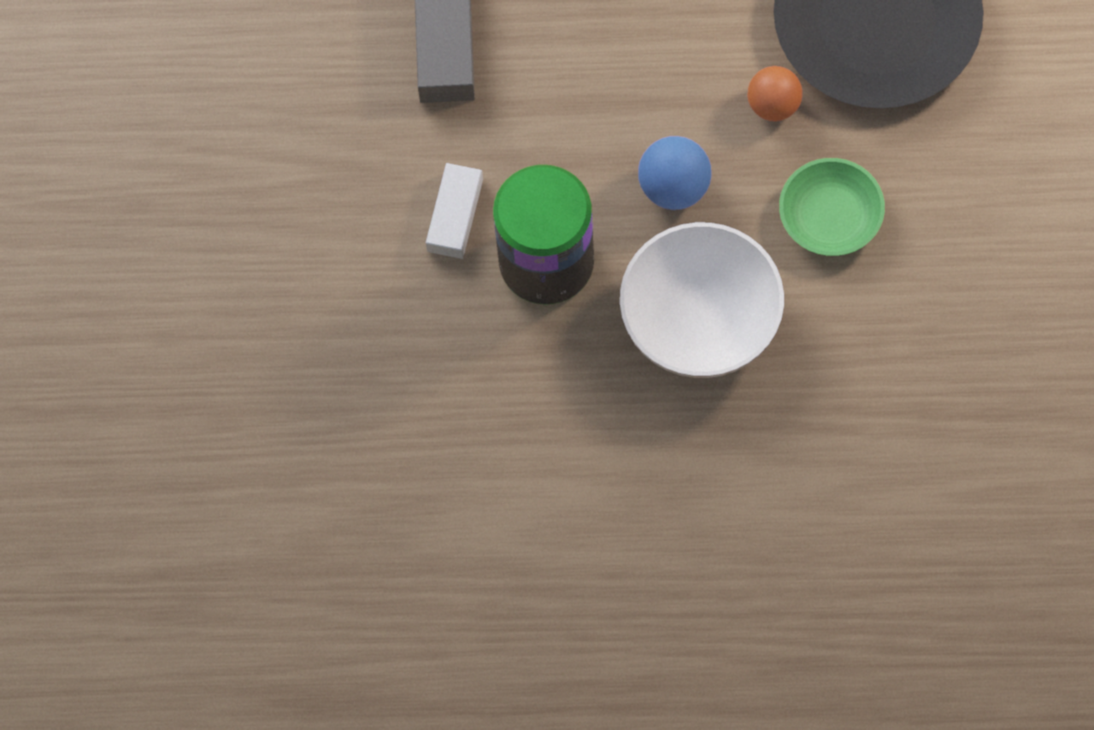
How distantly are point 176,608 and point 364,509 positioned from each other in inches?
6.30

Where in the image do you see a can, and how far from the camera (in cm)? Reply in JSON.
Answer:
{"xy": [544, 233], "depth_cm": 271.1}

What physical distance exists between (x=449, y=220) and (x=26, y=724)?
502 mm

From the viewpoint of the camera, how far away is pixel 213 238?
9.306 ft

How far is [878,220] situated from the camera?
2.808 meters

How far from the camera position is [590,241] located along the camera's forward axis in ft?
9.021

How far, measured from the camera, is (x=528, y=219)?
2.715 meters

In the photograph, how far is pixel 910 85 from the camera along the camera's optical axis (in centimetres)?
284.9

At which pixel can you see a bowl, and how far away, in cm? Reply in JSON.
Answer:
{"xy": [832, 206], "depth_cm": 282.6}

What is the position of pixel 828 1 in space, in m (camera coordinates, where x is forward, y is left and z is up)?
(2.886, -0.223, 0.288)

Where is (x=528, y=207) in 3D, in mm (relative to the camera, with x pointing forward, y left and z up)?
(2719, 14, 118)

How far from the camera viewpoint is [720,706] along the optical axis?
269.7 centimetres

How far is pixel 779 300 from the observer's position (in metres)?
2.764

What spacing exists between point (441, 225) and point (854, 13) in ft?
1.224

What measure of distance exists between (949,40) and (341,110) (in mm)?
482

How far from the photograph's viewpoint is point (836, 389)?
277.9 centimetres
